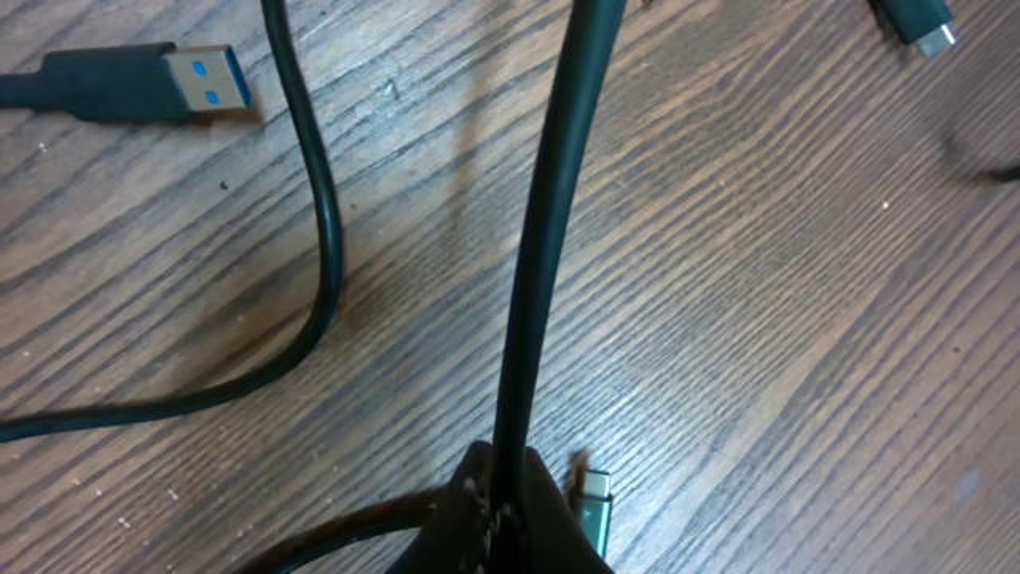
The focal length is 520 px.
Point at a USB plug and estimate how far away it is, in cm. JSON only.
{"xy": [150, 82], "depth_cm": 10.7}
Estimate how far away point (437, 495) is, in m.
0.148
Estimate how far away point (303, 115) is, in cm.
12.6
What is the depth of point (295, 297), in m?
0.132
